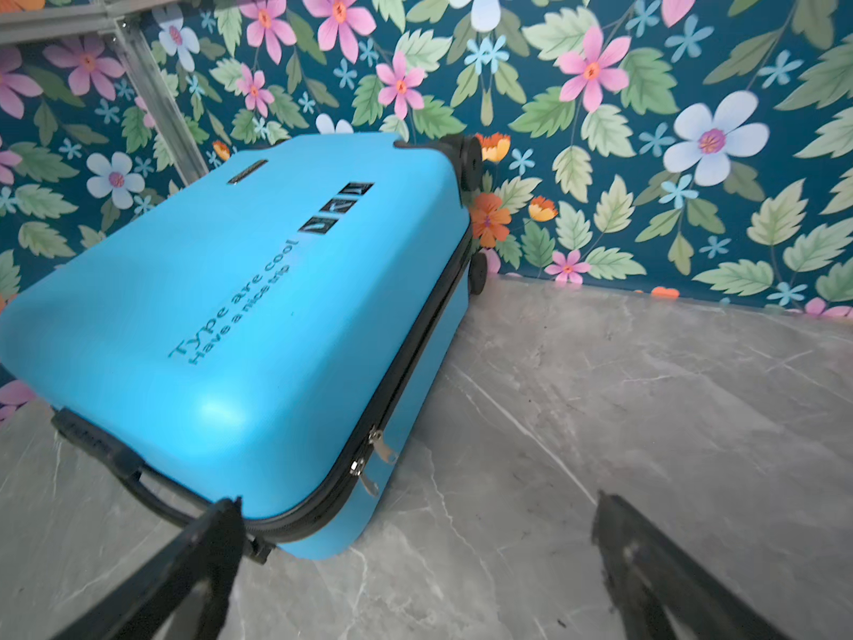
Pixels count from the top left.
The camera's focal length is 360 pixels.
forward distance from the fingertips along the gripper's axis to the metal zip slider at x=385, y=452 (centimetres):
15.2
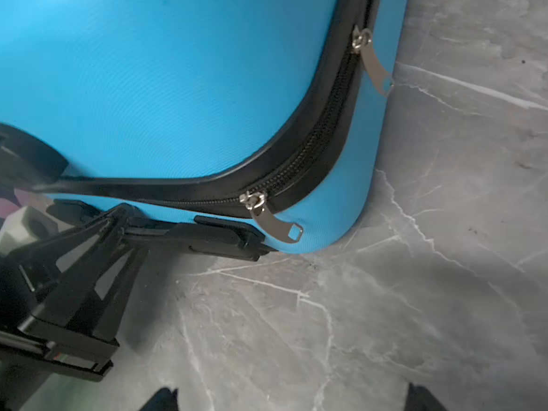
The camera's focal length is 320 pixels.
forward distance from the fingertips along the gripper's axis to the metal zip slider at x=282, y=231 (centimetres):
9.0
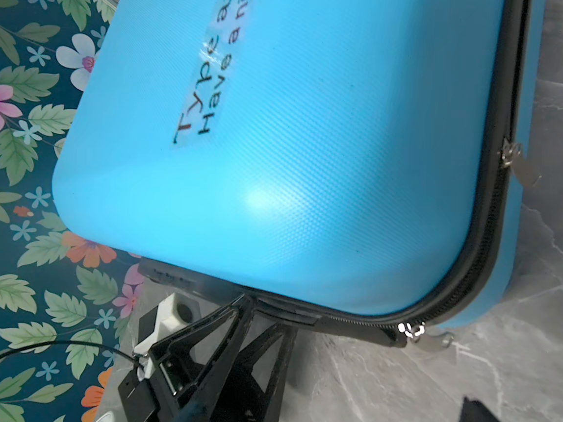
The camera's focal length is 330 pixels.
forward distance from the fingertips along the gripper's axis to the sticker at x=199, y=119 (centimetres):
7.6
